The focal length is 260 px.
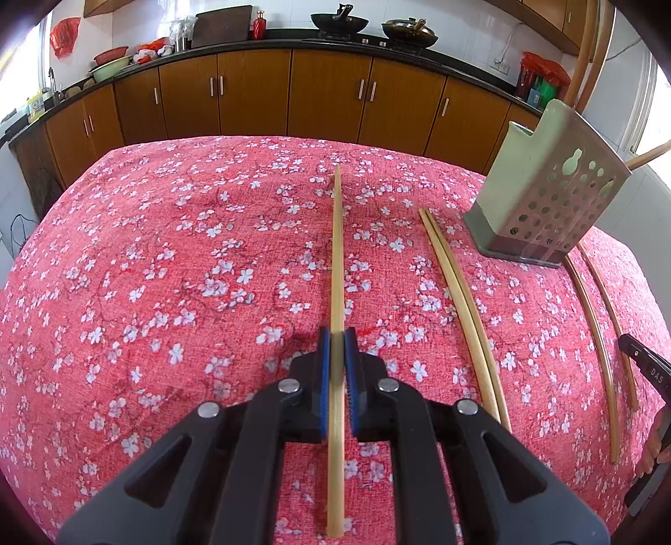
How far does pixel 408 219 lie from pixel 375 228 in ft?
0.11

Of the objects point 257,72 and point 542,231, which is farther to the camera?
point 257,72

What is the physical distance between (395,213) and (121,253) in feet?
0.71

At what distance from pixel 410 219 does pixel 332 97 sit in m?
1.17

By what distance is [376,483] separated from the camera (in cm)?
8.5

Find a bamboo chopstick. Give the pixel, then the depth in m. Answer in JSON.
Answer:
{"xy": [336, 260], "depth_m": 0.157}

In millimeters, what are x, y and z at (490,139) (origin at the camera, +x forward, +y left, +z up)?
(1122, -893, 766)

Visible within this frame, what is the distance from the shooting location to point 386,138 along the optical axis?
121.1 cm

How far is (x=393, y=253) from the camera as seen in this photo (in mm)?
173

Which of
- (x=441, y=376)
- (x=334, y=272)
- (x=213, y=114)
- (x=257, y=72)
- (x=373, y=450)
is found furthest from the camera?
(x=213, y=114)

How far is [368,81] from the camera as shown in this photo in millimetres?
969

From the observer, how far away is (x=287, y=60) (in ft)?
2.89

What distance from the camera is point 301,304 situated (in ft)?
0.45

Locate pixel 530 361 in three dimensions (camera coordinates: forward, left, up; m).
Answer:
(0.129, -0.133, -0.059)

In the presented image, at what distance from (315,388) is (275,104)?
1.35m

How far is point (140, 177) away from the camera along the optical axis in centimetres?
20.1

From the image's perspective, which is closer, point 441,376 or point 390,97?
point 441,376

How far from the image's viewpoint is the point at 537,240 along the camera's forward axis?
17.4 centimetres

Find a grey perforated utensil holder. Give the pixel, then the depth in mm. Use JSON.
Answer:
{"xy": [544, 197], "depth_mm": 139}
